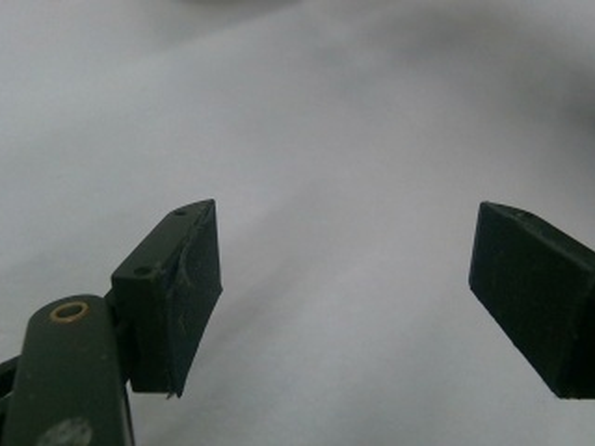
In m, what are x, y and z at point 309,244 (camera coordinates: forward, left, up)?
(0.170, -0.005, -0.009)

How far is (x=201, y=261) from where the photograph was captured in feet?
0.290

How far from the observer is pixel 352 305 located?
162 mm

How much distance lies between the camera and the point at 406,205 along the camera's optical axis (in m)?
0.194

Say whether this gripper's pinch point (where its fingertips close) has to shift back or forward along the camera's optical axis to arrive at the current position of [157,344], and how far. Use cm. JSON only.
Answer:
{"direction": "back", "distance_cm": 4.1}

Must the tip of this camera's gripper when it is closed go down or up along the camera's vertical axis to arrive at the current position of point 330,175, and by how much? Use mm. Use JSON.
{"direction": "up", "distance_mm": 24}

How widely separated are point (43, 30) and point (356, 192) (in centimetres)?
15.8

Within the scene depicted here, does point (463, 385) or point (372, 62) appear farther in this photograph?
point (372, 62)

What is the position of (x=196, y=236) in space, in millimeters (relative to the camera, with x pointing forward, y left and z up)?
(85, 21, -3)

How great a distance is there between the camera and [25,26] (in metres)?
0.179

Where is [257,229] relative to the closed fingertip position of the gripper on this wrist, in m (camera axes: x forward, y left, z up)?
(0.055, 0.028, -0.001)

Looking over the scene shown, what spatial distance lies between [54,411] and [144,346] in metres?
0.023

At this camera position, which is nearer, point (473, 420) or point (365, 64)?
point (473, 420)

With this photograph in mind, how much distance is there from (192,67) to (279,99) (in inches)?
1.75

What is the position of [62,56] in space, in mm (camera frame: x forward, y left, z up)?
(177, 103, 73)

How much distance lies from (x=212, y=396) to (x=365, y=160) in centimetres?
12.7

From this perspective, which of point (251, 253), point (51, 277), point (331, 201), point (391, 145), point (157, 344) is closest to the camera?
point (157, 344)

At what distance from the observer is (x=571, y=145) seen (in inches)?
10.08

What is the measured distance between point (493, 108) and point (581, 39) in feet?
0.500

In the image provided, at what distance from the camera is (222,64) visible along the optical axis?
202 millimetres

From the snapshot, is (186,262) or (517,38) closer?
(186,262)

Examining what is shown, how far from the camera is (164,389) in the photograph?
0.238 feet

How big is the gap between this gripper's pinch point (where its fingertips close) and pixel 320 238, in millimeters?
61

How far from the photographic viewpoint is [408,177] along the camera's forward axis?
0.665ft

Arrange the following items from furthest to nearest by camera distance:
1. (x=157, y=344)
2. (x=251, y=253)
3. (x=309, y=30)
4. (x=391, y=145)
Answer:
(x=309, y=30) → (x=391, y=145) → (x=251, y=253) → (x=157, y=344)

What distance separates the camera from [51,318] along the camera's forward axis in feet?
0.216

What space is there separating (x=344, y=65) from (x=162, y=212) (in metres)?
0.136
